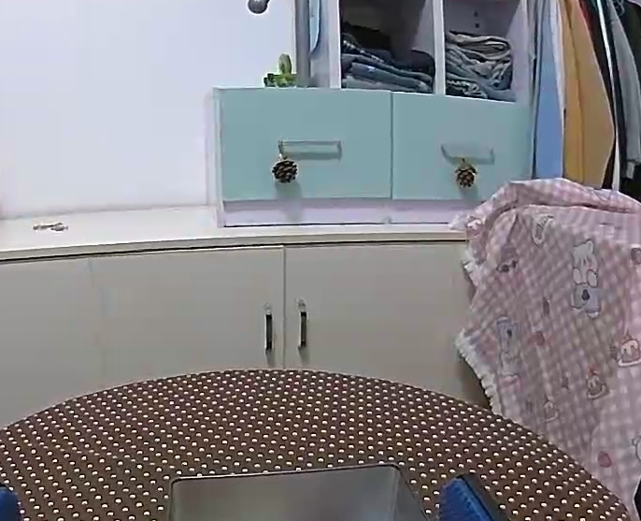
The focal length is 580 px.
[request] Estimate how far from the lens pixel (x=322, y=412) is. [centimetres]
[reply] Its depth is about 54.2 cm.
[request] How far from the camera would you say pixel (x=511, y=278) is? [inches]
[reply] It's 45.9 in away.
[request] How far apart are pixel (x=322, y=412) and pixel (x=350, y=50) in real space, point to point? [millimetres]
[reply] My estimate is 883 mm.
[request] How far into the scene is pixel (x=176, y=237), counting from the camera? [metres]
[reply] About 1.076 m from the camera.
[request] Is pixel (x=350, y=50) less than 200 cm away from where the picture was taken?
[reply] Yes.
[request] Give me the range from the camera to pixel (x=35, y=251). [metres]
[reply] Maybe 0.998 m.
